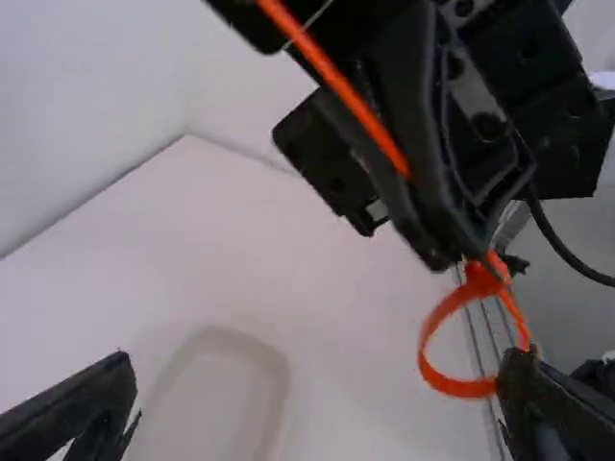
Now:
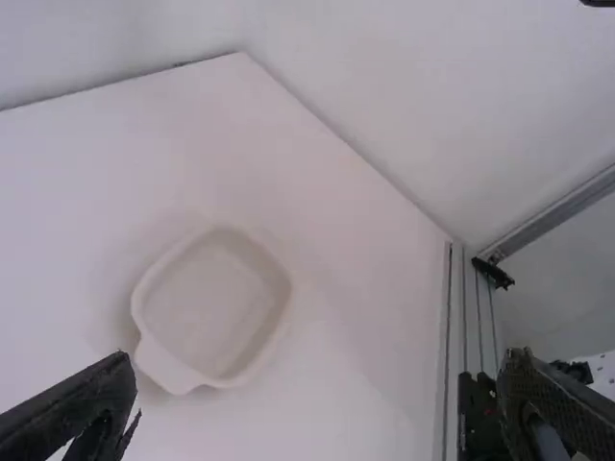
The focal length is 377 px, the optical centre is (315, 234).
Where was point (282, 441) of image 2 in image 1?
out of view
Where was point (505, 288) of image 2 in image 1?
[523, 272]
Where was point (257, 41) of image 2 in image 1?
[197, 120]
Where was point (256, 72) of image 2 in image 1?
[205, 149]
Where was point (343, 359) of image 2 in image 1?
[369, 421]
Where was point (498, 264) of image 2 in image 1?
[506, 251]
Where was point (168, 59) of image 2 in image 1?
[113, 171]
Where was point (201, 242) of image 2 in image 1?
[182, 353]
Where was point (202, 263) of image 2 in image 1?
[190, 373]
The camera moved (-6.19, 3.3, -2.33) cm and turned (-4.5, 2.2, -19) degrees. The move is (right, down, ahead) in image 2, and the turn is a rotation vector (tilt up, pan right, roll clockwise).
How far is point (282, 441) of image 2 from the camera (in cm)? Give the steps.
Same point in image 1: out of view, so can't triangulate
Depth by eye ~ 38.0 cm
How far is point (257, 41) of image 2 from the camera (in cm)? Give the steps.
Same point in image 1: (197, 120)
Lens distortion: small
Corrected for the turn = (197, 120) rotated by (4.5, -2.2, 19) degrees = (228, 49)
Shift in x = 228 - 257 = -29 px
Pixels from centre = 228 - 315 = -87 px
Depth = (focal length * move right - pixels from centre * move ahead) / shift = (377 * (-6.19) - (-87) * (-2.33)) / (-29) = (-2333.63 - 202.71) / (-29) = -2536.34 / (-29) = 87.5 cm
